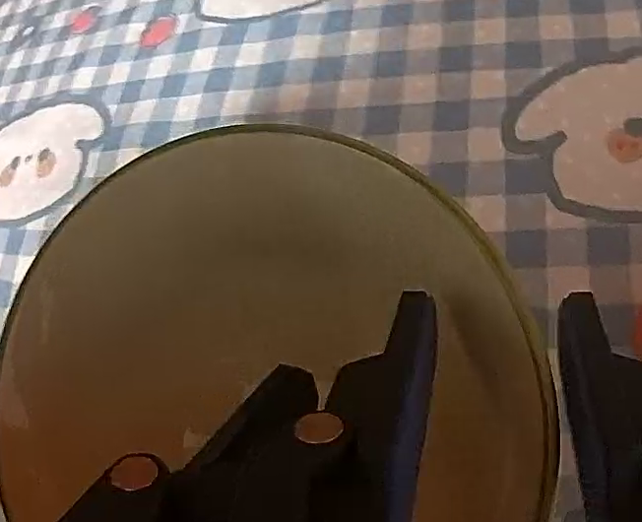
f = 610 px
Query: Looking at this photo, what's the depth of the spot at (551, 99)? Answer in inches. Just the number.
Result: 8.7
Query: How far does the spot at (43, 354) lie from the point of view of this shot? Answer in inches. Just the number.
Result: 5.4
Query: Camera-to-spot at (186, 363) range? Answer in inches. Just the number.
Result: 5.8
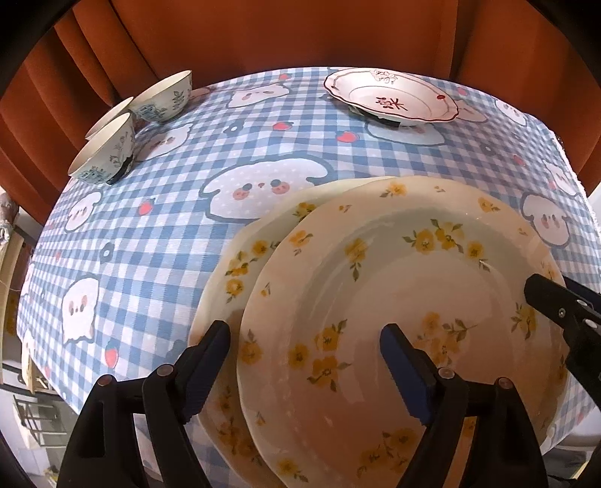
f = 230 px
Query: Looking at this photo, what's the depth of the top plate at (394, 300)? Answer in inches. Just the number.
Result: 4.9
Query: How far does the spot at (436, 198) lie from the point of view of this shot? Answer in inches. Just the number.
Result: 4.7
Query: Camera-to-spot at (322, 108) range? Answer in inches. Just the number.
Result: 10.1
